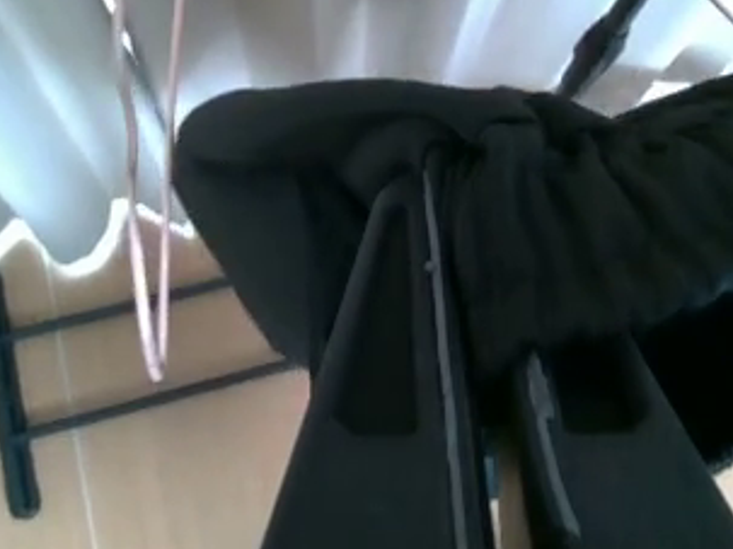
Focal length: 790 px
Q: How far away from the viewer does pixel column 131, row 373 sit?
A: 133 centimetres.
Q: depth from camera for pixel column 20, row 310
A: 135 centimetres.
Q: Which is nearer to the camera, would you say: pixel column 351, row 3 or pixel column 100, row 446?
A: Pixel column 351, row 3.
